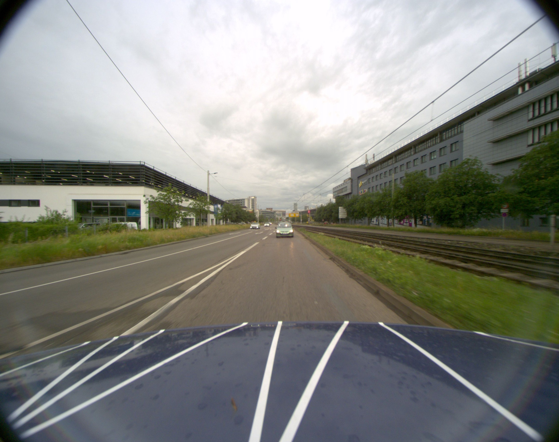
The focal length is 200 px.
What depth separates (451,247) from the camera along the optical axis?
38.0ft

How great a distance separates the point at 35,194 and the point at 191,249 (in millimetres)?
42795

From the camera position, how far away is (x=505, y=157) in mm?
29925

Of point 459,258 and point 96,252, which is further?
point 96,252

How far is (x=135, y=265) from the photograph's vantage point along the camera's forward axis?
858 centimetres

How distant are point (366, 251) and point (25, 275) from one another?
1344 cm

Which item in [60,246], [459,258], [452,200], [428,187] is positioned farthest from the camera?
[428,187]

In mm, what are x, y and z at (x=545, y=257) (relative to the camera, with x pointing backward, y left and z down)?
(-8095, -10934, 1397)

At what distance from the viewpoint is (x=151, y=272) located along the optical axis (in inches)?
287

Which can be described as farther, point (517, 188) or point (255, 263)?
point (517, 188)

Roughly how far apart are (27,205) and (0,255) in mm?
40652

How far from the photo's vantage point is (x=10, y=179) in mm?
37737

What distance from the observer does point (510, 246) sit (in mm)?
11459

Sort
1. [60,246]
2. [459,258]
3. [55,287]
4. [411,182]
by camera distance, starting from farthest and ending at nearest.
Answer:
[411,182]
[60,246]
[459,258]
[55,287]

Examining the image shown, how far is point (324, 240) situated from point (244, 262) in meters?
7.22

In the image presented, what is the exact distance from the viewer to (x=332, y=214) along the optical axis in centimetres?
7140

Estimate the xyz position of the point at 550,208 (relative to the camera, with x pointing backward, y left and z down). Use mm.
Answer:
(-15918, -21907, -1217)

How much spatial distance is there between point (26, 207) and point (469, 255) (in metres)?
59.1

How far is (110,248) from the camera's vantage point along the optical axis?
1170 cm

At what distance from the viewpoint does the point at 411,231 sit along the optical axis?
30.2m

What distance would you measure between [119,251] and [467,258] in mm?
18064

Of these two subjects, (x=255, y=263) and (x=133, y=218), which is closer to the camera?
(x=255, y=263)

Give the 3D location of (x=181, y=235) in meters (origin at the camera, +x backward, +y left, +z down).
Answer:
(-20.33, 10.25, 1.27)
